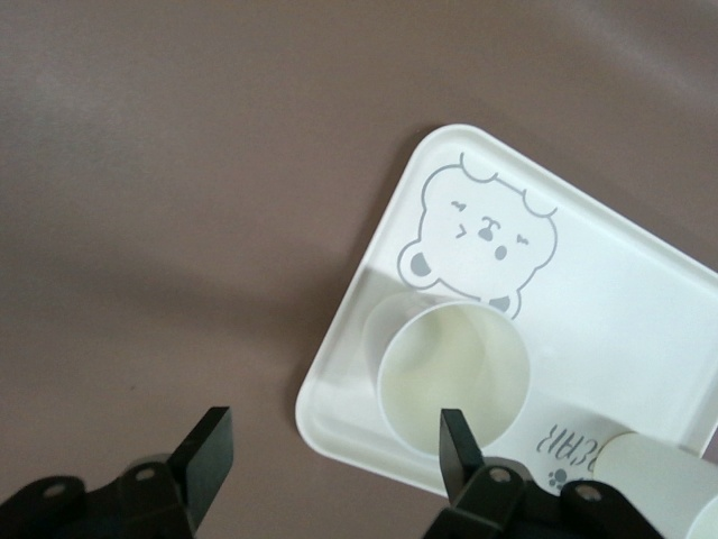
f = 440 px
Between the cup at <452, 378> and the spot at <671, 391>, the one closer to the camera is the cup at <452, 378>.
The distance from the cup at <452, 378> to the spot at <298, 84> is 19 centimeters.
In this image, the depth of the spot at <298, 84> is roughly 25 centimeters.
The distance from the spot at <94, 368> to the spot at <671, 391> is 40 centimeters.
